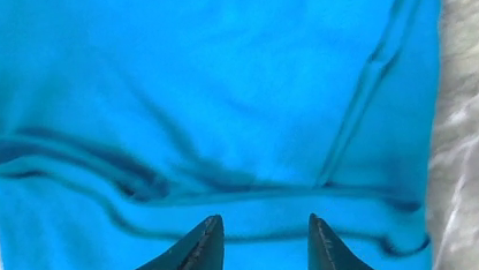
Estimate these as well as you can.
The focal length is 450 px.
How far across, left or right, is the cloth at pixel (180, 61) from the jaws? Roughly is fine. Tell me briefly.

35 mm left or so.

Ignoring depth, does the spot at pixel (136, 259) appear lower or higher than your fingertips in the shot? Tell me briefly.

In the shot, the spot at pixel (136, 259) appears lower than the fingertips.

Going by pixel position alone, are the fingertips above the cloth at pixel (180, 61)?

No.

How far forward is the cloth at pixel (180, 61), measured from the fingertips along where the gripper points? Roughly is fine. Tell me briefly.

About 67 mm.

